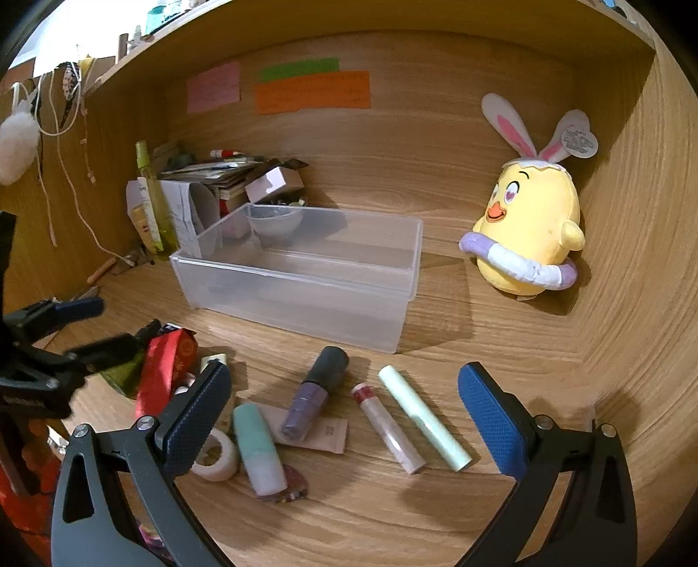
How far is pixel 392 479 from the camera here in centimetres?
15.2

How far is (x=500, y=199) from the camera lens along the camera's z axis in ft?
0.894

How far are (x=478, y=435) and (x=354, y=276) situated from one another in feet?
0.794

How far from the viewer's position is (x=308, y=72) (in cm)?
32.5

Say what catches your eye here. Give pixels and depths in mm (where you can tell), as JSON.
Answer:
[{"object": "pale green stick", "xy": [423, 418], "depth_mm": 182}, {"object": "pink tube", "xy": [388, 429], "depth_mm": 176}, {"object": "purple bottle", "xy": [316, 392], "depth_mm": 186}, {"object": "clear bin", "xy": [296, 266]}]

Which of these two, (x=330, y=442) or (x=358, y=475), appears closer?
(x=358, y=475)

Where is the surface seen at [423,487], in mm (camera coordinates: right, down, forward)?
(55, 139, 144)

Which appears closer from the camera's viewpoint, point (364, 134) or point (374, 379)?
point (374, 379)

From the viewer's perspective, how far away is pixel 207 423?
0.080 meters

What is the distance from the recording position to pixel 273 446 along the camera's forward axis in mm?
157

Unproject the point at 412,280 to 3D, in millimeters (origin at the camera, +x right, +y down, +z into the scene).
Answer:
(56, -7, 216)

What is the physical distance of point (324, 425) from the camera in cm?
18.8

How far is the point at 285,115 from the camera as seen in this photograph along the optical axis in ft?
1.252

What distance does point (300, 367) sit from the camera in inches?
9.34

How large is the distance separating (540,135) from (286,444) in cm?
49.1

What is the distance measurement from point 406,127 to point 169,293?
0.426 metres

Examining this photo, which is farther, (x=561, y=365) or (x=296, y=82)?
(x=296, y=82)

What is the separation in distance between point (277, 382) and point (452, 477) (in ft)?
0.542
